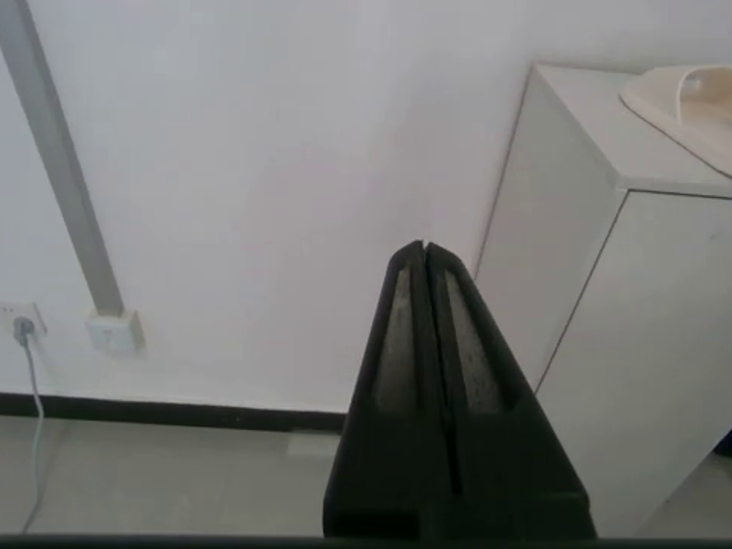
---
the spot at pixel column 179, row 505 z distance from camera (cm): 74.3
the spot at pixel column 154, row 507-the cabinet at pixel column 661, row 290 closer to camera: cabinet at pixel column 661, row 290
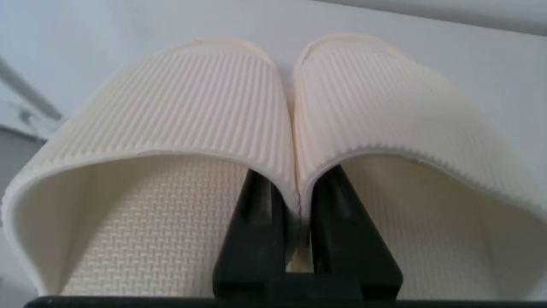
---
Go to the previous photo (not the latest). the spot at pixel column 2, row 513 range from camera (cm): 71.8
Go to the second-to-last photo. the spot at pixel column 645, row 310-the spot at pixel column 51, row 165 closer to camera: spot at pixel column 645, row 310
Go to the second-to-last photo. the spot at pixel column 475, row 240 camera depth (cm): 61.3
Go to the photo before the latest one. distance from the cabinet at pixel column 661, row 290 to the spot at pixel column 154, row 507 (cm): 73.7
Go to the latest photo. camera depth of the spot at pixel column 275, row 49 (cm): 22.3
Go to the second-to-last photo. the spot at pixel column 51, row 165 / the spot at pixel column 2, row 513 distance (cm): 52.7
